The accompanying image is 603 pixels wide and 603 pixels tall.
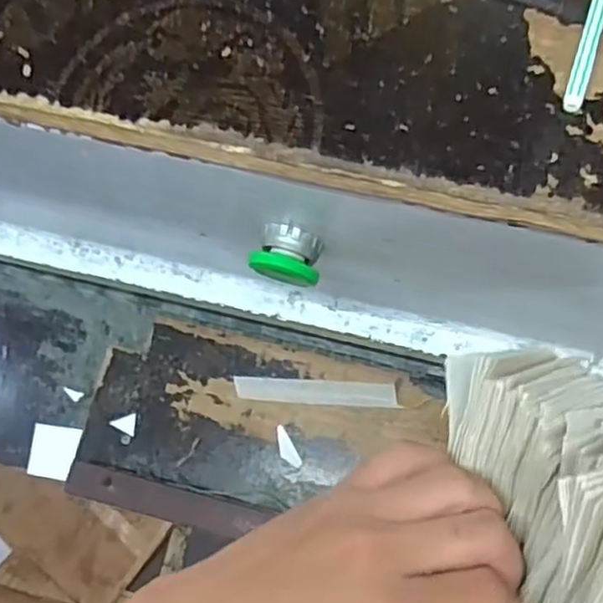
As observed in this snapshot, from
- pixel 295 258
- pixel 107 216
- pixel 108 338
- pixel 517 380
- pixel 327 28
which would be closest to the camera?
pixel 517 380

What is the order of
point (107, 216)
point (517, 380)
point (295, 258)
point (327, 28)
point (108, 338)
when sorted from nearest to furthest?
point (517, 380) → point (327, 28) → point (295, 258) → point (107, 216) → point (108, 338)

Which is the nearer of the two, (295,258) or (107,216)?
(295,258)

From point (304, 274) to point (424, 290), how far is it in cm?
12.4

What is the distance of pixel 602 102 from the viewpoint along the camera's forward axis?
0.263m

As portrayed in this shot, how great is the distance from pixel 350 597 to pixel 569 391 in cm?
11.6

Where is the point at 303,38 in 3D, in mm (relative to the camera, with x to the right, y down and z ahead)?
(4, -105, 307)

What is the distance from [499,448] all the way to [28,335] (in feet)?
1.826

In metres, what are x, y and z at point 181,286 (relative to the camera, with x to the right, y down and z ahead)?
(-0.086, -0.006, 0.539)

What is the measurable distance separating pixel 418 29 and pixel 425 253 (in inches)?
7.74

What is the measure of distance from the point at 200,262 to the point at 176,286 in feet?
0.087

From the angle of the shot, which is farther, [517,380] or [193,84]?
[193,84]

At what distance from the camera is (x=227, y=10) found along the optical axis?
0.320 metres

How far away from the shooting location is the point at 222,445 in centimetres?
58.8

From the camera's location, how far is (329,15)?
30.7cm

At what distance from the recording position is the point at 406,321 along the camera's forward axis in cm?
47.9

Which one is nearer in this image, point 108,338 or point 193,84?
point 193,84

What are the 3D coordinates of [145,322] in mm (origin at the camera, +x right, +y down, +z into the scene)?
(-137, 26, 650)

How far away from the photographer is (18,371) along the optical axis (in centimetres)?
69.0

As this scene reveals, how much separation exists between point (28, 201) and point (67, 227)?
38 mm

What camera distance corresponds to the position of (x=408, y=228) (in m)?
0.475

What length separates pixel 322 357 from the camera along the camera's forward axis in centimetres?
59.1

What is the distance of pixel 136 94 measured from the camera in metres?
0.319
